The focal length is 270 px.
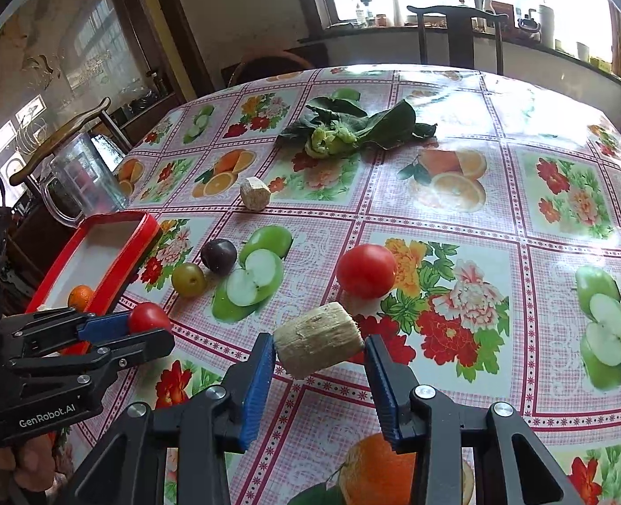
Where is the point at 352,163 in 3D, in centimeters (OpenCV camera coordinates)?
(3.9, -8.5, 25.0)

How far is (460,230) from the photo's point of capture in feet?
0.56

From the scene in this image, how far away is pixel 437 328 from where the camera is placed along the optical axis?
13.2 centimetres

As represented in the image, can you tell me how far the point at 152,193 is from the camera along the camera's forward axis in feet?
1.15

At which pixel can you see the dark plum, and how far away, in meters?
[219, 256], 0.189 meters

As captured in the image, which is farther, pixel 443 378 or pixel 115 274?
pixel 115 274

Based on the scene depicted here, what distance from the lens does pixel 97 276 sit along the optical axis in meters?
0.25

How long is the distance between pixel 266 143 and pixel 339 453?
1.061 feet

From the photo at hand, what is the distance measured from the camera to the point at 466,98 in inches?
10.13

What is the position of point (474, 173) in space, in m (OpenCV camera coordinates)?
(0.139, -0.069, 0.197)

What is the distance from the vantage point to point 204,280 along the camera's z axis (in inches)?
7.56

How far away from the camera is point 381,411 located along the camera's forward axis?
78 mm

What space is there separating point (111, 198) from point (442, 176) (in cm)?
44.2

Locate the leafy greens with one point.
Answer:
(355, 131)

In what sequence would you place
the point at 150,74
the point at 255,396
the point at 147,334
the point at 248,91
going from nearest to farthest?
the point at 255,396 → the point at 147,334 → the point at 248,91 → the point at 150,74

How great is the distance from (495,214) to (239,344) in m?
0.20

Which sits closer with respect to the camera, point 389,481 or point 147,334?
point 389,481

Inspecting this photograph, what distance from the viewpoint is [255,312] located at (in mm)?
170

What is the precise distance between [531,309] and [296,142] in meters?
0.28
